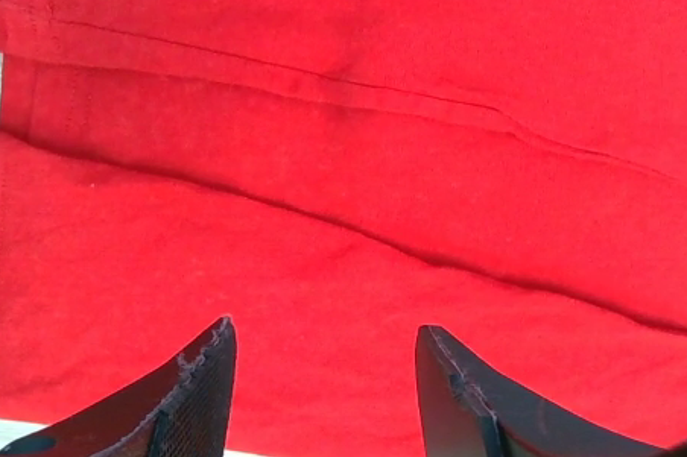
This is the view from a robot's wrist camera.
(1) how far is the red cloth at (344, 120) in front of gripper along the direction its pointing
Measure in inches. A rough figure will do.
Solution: 4 inches
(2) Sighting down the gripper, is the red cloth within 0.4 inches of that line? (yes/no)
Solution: No
